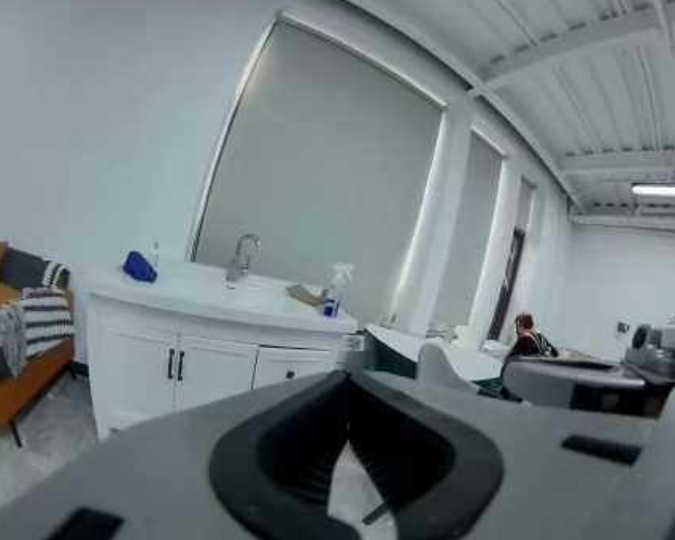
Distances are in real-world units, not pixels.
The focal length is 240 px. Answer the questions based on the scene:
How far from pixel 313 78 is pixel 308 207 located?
90.8 centimetres

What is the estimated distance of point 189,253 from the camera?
3.983 ft

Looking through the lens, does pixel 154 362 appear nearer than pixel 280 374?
Yes

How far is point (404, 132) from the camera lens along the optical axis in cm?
169.0

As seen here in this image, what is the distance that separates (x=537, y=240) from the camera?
2.469m

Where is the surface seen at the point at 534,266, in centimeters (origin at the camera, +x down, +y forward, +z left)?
(-2.6, 246.7, -244.4)

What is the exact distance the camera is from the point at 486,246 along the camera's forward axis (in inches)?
89.90

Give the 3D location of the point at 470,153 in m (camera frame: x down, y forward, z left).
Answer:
(-1.141, 2.008, -1.309)

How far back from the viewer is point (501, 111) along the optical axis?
5.635 ft

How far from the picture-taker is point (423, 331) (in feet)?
6.153

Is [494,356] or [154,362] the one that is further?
[494,356]

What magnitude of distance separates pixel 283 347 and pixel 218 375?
27.8 cm

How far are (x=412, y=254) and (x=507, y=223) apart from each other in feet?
4.130

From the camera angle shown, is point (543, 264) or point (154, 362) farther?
point (543, 264)

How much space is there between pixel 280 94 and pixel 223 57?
0.419 m

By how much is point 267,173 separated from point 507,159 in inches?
102.00

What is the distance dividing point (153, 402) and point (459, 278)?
2424 millimetres

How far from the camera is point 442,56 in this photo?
1365 mm

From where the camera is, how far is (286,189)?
1.433m

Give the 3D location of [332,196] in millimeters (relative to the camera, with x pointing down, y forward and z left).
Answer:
(-496, 1559, 33)

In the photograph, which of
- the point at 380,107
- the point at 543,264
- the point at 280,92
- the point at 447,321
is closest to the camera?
the point at 280,92

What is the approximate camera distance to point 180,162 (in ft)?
3.375

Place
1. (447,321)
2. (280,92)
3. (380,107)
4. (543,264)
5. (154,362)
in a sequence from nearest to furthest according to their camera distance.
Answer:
(154,362)
(280,92)
(380,107)
(447,321)
(543,264)
